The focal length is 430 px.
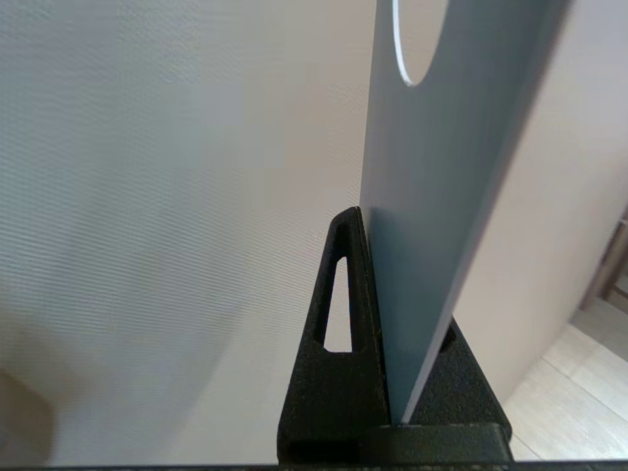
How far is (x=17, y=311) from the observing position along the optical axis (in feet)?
0.61

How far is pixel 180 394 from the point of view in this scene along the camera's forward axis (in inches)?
10.83

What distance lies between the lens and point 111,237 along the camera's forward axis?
196mm

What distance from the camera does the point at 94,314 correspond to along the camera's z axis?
0.21 metres

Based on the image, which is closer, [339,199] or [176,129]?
[176,129]

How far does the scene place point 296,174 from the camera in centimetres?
24.4

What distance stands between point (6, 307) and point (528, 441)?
95.6 centimetres

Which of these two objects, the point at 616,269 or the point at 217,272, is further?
the point at 616,269

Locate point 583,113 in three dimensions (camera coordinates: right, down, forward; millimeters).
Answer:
(291, -132, 451)

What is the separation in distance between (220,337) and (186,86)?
0.511ft

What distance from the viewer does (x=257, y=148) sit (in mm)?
220

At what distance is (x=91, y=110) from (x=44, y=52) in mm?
24

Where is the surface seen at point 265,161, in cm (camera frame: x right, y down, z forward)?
(-2.5, -3.9, 22.7)

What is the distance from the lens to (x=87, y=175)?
176 millimetres

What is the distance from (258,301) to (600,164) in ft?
1.75

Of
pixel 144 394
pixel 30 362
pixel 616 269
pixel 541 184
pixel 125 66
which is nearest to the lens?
pixel 125 66

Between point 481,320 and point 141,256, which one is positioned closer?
point 141,256

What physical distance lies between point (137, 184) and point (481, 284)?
427mm

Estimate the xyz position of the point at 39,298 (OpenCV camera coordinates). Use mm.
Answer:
(-120, 28, 190)

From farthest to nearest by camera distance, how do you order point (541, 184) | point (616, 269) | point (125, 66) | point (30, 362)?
point (616, 269) > point (541, 184) > point (30, 362) > point (125, 66)

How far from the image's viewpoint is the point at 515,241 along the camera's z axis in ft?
1.68

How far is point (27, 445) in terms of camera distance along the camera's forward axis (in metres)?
0.23

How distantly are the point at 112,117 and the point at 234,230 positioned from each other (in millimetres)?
87
